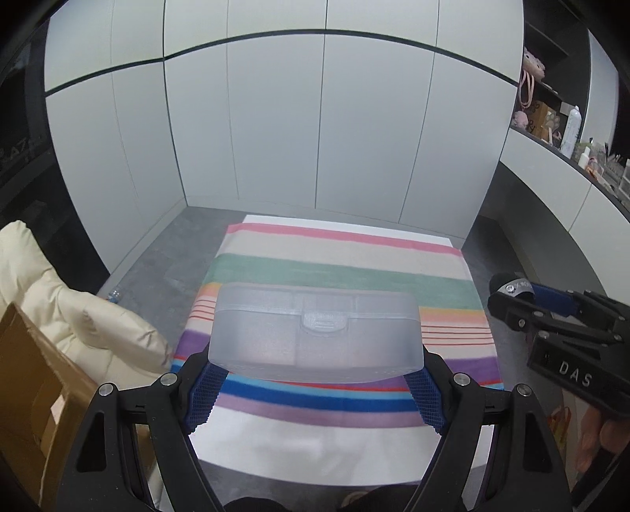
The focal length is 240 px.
Operator: How far off is the point at (288,82) from the point at (240,364) (centimetres)? Round it. Don't use digits.
Robot: one hundred seventeen centimetres
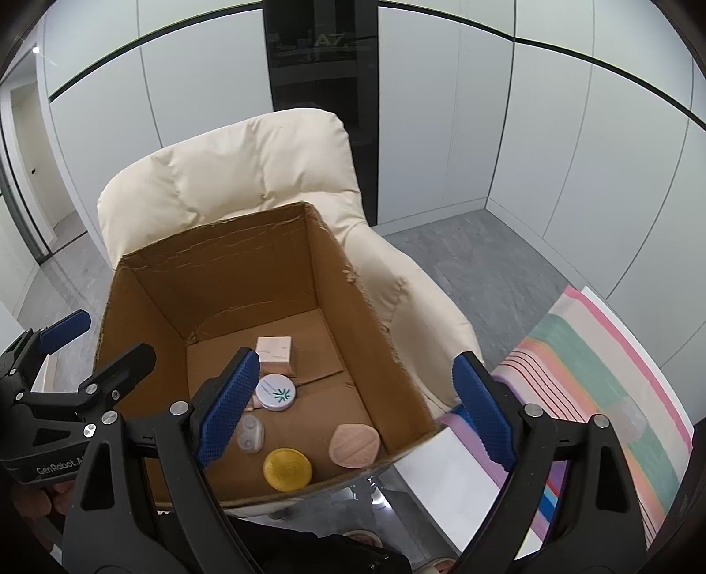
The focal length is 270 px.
Operator: How far off is the point at (442,376) from the point at (224,233) (centimetres)? Round it. Don't use digits.
Robot: thirty-five centimetres
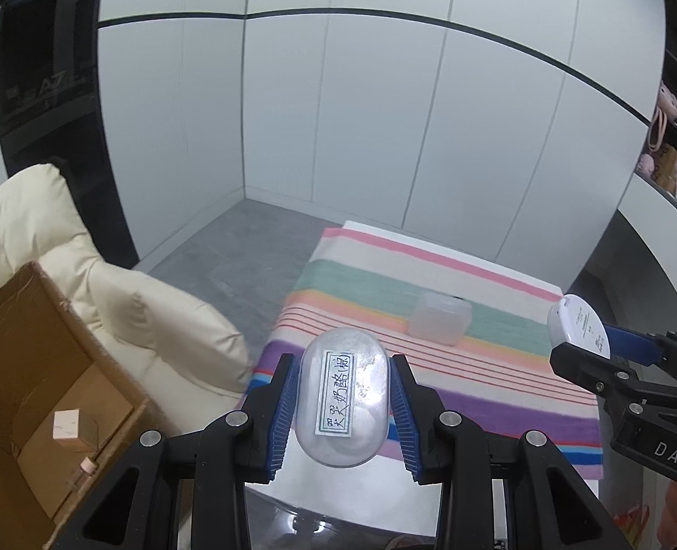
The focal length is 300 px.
Operator: How far off is the point at (350,185) from the point at (255,205) (centimetres)? Round it. Don't use digits.
Robot: fifty-six centimetres
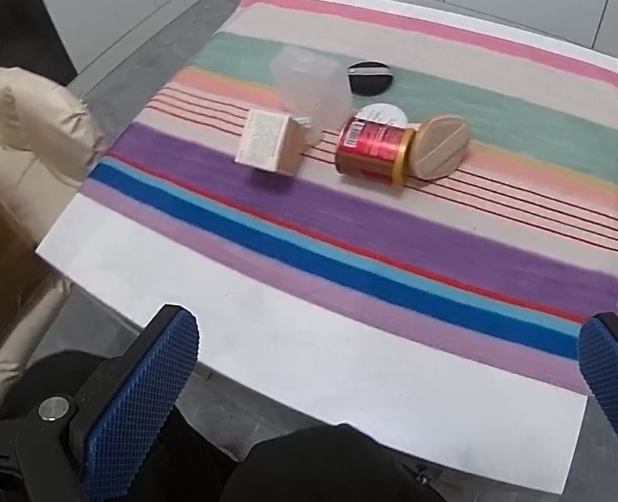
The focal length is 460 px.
Operator: How far off is the point at (578,479) from the point at (281,320) (centimetres)? Round it. Don't use digits.
Robot: sixty-nine centimetres
